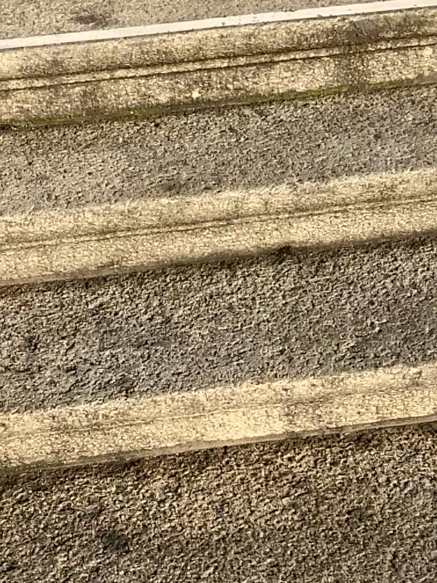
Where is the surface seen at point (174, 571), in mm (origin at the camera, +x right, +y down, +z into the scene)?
(-55, 353, 1193)

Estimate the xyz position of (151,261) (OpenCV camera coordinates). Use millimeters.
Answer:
(-106, -47, 1540)

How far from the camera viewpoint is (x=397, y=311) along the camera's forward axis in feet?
4.80

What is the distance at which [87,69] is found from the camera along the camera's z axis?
168 cm

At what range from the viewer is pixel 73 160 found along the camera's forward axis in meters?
1.60

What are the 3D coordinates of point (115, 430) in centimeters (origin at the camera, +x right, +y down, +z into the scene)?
(-14, 19, 132)

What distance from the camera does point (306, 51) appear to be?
175 centimetres

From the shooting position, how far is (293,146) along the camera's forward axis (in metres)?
1.65

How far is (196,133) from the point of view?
1690mm

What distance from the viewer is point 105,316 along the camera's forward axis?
4.80 feet

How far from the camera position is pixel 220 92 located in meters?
1.74

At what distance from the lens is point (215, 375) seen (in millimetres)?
1318
